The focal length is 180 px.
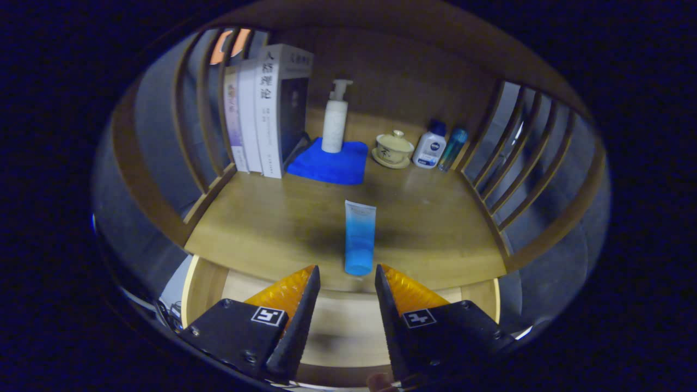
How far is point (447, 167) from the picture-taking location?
0.42m

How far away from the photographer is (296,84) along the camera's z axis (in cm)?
23.0

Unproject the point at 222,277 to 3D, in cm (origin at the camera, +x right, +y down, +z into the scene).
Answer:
(-22.8, 15.8, 20.7)

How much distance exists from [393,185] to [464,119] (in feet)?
0.92

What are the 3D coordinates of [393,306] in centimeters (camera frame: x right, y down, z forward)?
(2.3, 7.1, 8.1)

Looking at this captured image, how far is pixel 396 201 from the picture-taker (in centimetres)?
30.1

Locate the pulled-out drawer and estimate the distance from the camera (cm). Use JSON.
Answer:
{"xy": [348, 326], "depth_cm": 21.3}

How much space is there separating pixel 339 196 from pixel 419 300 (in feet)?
0.74

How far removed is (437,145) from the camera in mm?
358

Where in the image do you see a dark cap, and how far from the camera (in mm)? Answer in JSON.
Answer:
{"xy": [438, 128], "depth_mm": 334}

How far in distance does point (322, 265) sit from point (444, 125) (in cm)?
40.0

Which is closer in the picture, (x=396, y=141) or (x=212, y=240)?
(x=212, y=240)

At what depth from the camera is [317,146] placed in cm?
37.2

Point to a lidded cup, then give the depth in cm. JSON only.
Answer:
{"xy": [393, 148], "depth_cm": 33.4}

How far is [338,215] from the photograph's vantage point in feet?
0.85

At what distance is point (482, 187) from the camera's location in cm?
33.6

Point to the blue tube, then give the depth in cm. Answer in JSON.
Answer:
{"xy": [359, 238], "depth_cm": 20.4}

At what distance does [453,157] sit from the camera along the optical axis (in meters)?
0.40

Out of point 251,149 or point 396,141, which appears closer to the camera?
point 251,149

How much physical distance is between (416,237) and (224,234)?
0.924 ft

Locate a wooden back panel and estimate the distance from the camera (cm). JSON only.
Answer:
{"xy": [403, 81], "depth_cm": 28.0}

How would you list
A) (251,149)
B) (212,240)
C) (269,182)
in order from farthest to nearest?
1. (269,182)
2. (251,149)
3. (212,240)

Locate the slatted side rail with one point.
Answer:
(201, 109)
